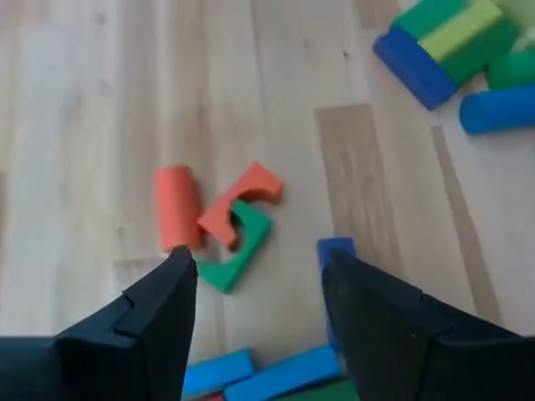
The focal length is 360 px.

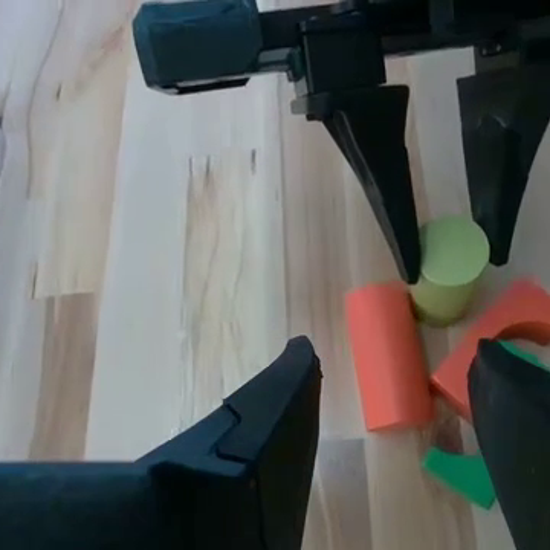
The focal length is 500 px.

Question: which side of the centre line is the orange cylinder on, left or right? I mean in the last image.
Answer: Right.

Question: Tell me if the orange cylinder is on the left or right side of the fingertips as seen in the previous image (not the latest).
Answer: Left.

